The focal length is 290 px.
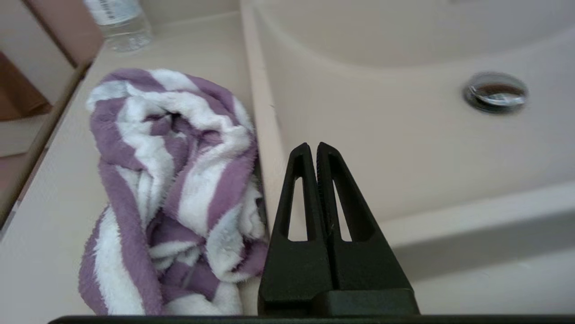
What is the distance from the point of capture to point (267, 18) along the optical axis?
36.2cm

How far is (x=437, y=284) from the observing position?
0.195m

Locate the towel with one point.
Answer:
(170, 180)

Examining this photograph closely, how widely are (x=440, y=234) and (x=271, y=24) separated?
323mm

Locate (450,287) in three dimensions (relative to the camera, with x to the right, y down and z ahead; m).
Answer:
(0.109, 0.082, 0.194)

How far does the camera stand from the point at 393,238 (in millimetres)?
141

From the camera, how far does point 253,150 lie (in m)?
0.215

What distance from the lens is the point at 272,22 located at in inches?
14.44

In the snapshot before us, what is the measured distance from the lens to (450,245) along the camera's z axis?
15.1 centimetres

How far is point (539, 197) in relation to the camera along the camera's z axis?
0.478 ft

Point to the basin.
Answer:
(404, 134)

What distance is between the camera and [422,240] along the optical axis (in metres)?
0.142

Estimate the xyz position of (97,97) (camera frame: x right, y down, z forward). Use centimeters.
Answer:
(-16.8, -6.0, 25.4)
